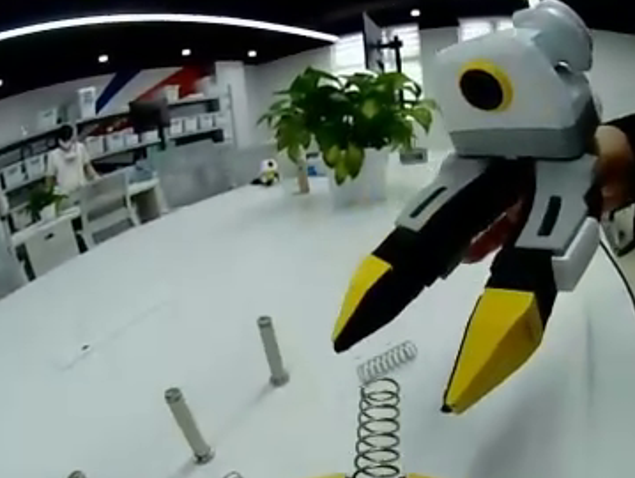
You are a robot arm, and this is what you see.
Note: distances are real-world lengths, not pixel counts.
**What is the distance between the spot at pixel column 430, row 215 and the spot at pixel column 459, row 268, measured point to point? Use a full sentence.**
The distance separating the spot at pixel column 430, row 215 and the spot at pixel column 459, row 268 is roughly 0.296 meters.

**What distance separates the spot at pixel column 138, row 229 from the camera? Use a full sentence.**
The z-distance from the camera to the spot at pixel column 138, row 229 is 1.047 meters.

**Which has the larger depth value, the spot at pixel column 459, row 268 or the spot at pixel column 520, row 128? Use a full sentence.**
In this photo, of the spot at pixel column 459, row 268 and the spot at pixel column 520, row 128, the more distant one is the spot at pixel column 459, row 268.

**Check whether the distance from the camera to the spot at pixel column 170, row 167 is below 3 meters.**
yes

**Tell me the distance from the viewpoint to the spot at pixel column 496, row 146. Use a full sentence.**
Seen from the camera, the spot at pixel column 496, row 146 lies at a depth of 0.173 meters.

**For the log: distance between the spot at pixel column 138, row 229 and the spot at pixel column 520, row 128? Use a full sentence.**
The straight-line distance between the spot at pixel column 138, row 229 and the spot at pixel column 520, row 128 is 1.095 meters.

